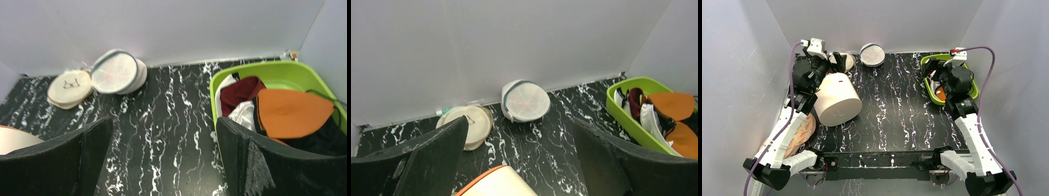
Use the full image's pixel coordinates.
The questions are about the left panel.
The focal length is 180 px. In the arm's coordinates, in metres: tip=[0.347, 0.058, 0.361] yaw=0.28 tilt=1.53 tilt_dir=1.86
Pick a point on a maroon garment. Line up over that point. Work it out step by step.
Maroon garment: pixel (241, 92)
Spot straight below the gripper: (197, 192)
Error right in the picture ≈ 0.137 m
Error up in the picture ≈ 0.202 m
Picture right, in the arm's axes = (cos(yaw), sin(yaw)) = (cos(0.28), sin(0.28)) = (0.961, 0.276)
Picture up, in the arm's axes = (-sin(yaw), cos(yaw)) = (-0.276, 0.961)
Move = error right × picture right + error up × picture up = 0.137 × (0.961, 0.276) + 0.202 × (-0.276, 0.961) = (0.076, 0.232) m
Target = tip + move = (0.347, 0.058) + (0.076, 0.232) = (0.423, 0.290) m
Distance to move = √(0.076² + 0.232²) = 0.244 m
Lined up already (within 0.02 m)? 0.244 ≥ 0.02, so no
